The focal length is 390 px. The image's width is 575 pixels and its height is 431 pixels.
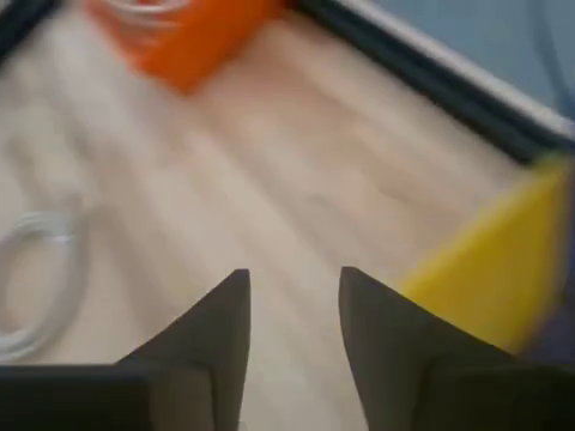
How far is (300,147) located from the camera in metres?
0.31

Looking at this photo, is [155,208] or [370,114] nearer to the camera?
[370,114]

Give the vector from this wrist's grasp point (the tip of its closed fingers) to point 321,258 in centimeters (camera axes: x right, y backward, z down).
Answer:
(2.0, -16.3, 1.0)

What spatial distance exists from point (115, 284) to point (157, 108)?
0.17 metres

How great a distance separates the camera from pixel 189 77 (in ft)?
1.14

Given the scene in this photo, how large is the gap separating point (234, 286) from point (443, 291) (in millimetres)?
129

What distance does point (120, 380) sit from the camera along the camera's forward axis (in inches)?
1.33

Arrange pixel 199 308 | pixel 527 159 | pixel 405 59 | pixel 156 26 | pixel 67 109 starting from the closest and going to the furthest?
pixel 199 308, pixel 527 159, pixel 405 59, pixel 156 26, pixel 67 109

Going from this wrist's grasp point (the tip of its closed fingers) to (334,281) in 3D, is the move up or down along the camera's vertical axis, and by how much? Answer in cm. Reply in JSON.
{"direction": "down", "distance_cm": 2.5}

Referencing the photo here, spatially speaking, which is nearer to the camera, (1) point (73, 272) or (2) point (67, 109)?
(1) point (73, 272)

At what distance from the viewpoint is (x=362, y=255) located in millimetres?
265

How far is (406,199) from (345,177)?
0.150 ft

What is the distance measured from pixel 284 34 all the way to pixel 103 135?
20.4 centimetres

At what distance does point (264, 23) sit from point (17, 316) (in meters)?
0.36

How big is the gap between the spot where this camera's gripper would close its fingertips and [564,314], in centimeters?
13.6

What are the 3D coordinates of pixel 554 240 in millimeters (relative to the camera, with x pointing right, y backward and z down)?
(120, -182, 11)

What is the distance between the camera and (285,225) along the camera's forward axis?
28.9 centimetres

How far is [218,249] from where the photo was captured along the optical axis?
0.30m

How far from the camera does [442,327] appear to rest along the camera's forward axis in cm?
7.3

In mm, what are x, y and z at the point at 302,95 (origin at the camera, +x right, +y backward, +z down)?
(12, -323, -99)

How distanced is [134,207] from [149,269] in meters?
0.06

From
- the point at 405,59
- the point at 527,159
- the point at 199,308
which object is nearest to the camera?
the point at 199,308

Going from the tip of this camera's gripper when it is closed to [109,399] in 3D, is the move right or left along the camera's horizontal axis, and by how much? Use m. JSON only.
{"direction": "left", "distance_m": 0.019}

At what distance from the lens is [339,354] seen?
9.77 inches

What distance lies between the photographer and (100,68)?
0.42 m

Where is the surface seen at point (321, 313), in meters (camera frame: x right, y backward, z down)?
(0.022, -0.260, 0.065)

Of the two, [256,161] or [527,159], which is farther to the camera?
[256,161]
